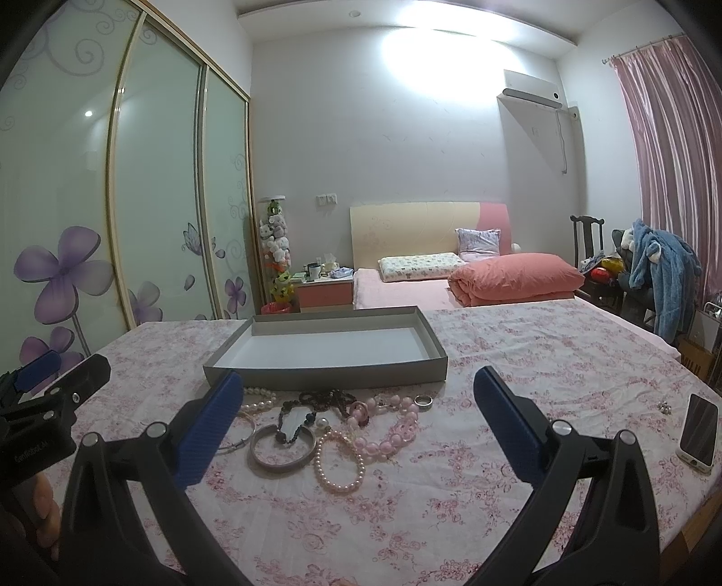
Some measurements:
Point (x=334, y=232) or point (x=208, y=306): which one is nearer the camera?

point (x=208, y=306)

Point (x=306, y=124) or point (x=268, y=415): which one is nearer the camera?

point (x=268, y=415)

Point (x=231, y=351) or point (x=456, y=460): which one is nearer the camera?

point (x=456, y=460)

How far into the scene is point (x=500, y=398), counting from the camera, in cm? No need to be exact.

about 8 cm

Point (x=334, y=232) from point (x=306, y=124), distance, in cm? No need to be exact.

about 108 cm

